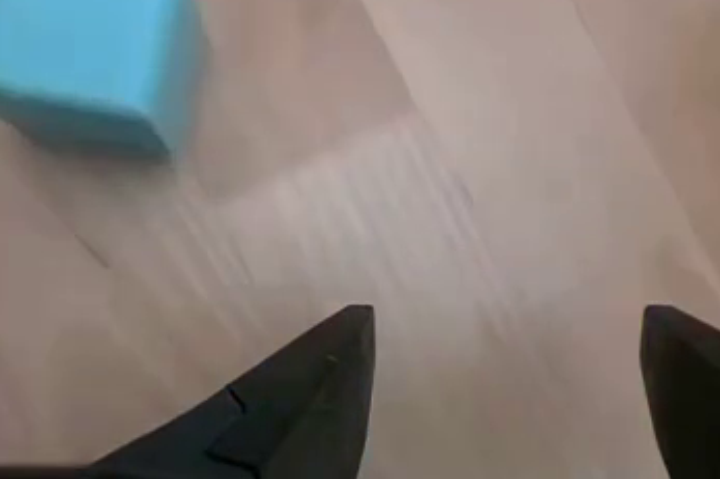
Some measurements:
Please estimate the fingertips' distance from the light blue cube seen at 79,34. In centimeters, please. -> 8.3 centimeters.
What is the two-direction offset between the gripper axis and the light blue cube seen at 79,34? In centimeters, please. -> 6.8 centimeters left, 4.5 centimeters up.
